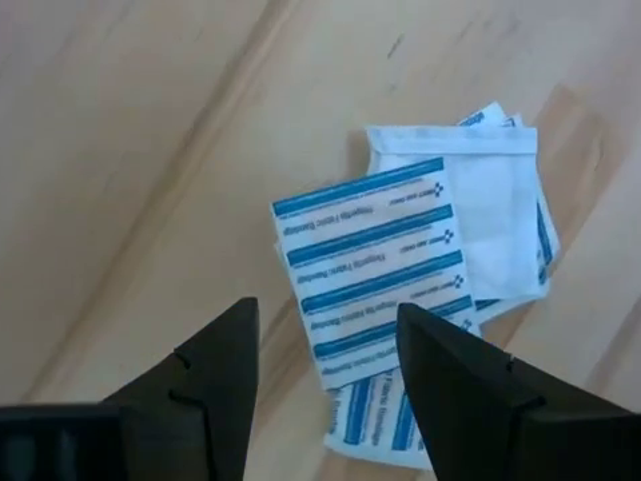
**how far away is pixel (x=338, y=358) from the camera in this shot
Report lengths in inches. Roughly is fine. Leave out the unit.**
7

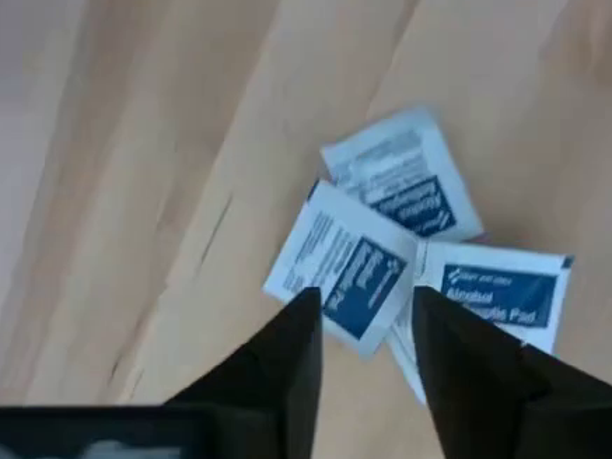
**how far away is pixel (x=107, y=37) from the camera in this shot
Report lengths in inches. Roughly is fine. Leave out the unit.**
7

